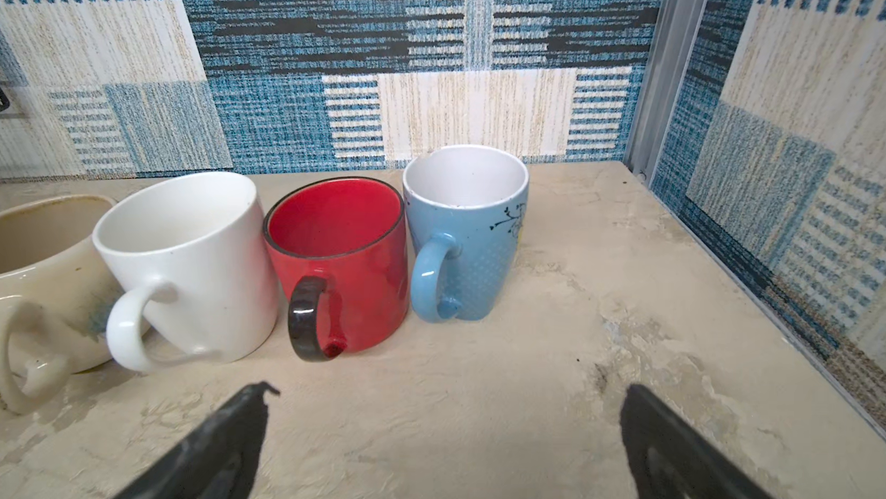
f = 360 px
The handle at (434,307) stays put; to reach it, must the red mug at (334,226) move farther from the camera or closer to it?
closer
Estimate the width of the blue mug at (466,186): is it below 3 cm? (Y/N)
N
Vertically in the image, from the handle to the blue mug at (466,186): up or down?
up
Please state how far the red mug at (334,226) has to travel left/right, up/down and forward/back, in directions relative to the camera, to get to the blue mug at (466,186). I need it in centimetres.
right by 10.2, then up by 2.9, then back by 0.7
